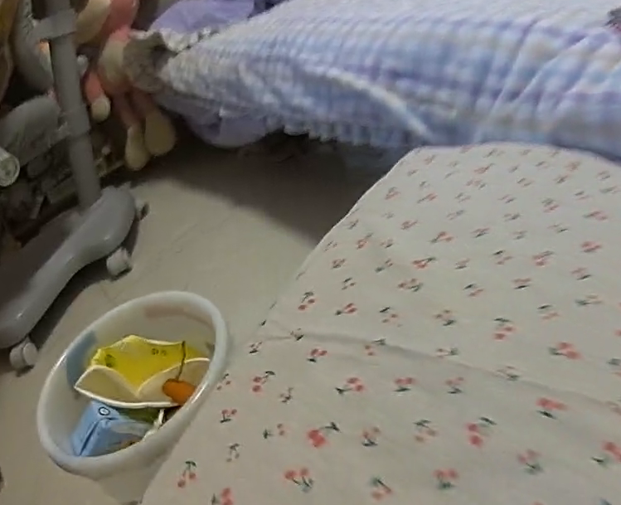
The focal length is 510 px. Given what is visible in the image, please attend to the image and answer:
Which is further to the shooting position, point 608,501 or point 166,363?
point 166,363

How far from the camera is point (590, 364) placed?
0.835 feet

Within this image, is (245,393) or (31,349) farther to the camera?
(31,349)

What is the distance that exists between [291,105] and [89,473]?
76.3 cm

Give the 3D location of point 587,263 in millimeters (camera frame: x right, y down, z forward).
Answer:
(193, 0, 326)

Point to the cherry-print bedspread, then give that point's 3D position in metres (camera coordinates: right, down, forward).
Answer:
(591,393), at (0.150, 0.071, 0.236)

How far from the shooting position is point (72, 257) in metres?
1.179

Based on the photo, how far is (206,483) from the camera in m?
0.271

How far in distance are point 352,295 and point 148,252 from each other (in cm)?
99.8

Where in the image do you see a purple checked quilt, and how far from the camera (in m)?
(467, 61), 0.619 m

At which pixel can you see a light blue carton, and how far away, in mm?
(102, 432), 384 mm

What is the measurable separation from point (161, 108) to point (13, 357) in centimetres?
90.4

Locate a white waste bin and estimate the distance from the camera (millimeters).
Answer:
[54,426], 386 millimeters

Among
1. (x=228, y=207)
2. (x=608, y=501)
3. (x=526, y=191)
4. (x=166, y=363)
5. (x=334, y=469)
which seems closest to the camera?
(x=608, y=501)

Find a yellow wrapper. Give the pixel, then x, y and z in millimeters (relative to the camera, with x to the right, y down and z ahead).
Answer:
[135,356], at (-164, 85, 450)

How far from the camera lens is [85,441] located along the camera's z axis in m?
0.387

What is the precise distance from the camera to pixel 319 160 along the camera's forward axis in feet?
4.591

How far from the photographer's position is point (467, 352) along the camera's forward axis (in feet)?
0.939

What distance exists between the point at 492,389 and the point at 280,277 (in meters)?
0.749

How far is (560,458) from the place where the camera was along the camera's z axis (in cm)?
21.2

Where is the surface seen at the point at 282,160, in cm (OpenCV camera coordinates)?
(-8.8, -26.8, 147.5)

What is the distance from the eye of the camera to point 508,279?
13.06 inches
